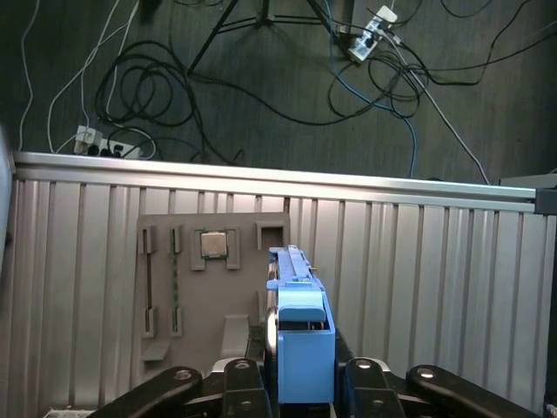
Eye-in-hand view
What depth does the camera see the ribbed table at (418,262) at in centimetres?
Answer:
about 50.5cm
What's the extra depth of the surface at (234,21) beyond the surface at (340,223) in centimetres?
Answer:
about 77.8cm
I'd like the distance from the camera to the surface at (311,89). Report lengths in centimetres.
Answer:
about 131.7cm
